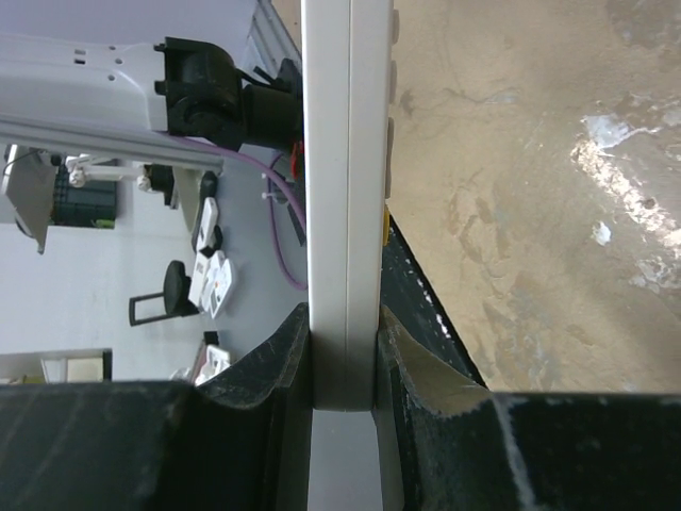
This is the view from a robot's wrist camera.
farther target (point (x=100, y=175), point (x=125, y=153)): Point (x=100, y=175)
point (x=46, y=286) depth (from camera): 237 cm
point (x=405, y=282) camera range: 31 cm
